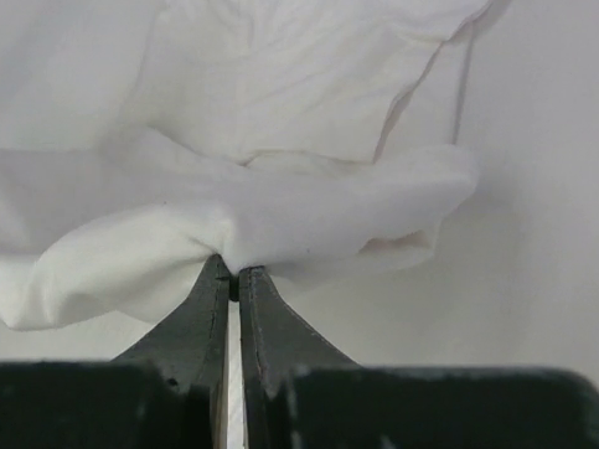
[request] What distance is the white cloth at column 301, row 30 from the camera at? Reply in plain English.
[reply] The depth is 38.9 cm.
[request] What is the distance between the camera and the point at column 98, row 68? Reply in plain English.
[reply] Its depth is about 42.4 cm.
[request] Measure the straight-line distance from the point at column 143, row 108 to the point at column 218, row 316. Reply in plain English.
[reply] It comes to 33.8 cm.
